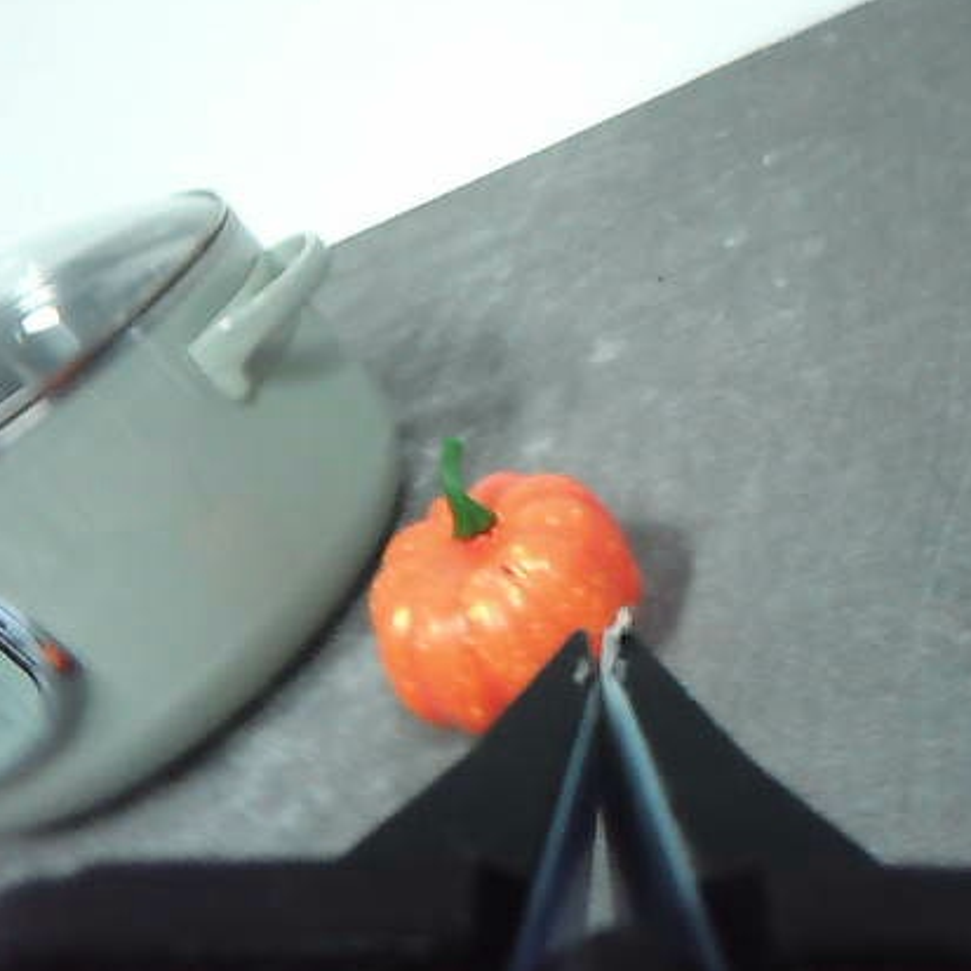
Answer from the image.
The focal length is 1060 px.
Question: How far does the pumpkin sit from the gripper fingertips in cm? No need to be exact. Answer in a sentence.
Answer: Measured from the fingertips, the pumpkin is 16cm away.

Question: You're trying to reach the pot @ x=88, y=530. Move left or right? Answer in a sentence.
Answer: To bring the tool in line with the pot, nudge it left.

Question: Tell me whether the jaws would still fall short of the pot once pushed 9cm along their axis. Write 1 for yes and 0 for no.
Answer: 1

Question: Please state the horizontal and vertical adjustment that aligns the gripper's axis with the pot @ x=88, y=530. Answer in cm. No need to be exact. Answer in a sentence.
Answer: The alignment correction needed for the pot @ x=88, y=530 in the gripper's own frame is 16cm left and 7cm down.

